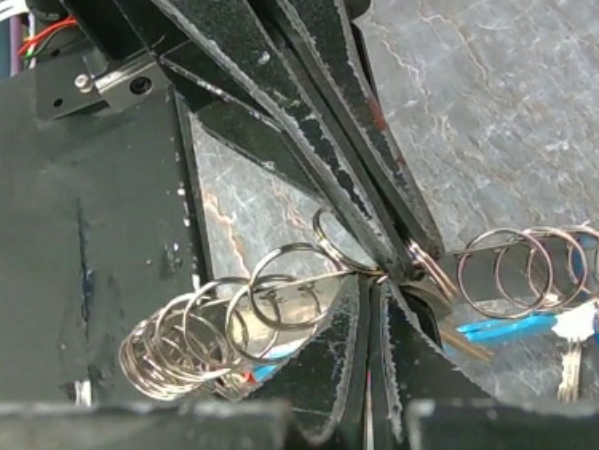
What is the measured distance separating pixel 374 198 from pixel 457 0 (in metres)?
0.246

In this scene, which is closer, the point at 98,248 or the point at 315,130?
the point at 315,130

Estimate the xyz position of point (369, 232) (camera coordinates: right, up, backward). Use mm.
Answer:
(14, -1, -127)

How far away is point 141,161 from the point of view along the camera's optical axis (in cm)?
35.7

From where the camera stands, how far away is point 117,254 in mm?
339

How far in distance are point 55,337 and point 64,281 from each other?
0.029 m

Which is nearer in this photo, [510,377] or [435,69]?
[510,377]

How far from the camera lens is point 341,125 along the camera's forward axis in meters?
0.123

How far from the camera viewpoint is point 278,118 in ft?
0.402

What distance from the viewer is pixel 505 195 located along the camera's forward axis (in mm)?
279

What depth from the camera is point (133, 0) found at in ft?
0.481

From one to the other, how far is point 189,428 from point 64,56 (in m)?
0.406

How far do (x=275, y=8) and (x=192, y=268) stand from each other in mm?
217

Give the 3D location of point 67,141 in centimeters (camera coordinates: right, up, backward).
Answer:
(-13.2, 4.9, -37.8)

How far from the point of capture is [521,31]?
0.309 m

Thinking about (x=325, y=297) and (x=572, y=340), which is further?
(x=572, y=340)

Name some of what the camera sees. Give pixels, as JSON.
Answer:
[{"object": "keyring", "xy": [575, 262]}]

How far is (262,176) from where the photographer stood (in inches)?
12.94
